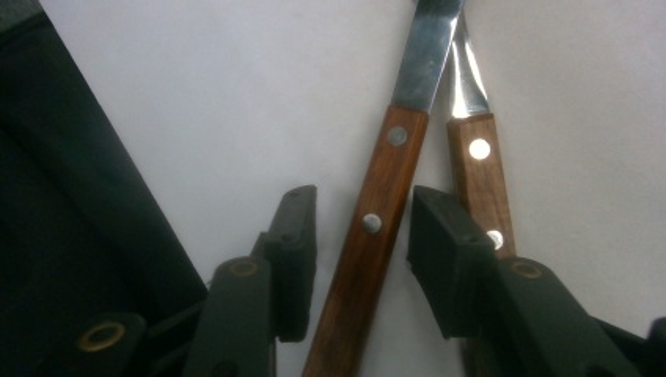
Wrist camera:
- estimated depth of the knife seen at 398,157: 10.1 centimetres
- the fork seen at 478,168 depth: 10.0 centimetres
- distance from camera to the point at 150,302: 12.7 centimetres
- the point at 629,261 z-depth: 10.6 centimetres
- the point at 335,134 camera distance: 11.6 centimetres
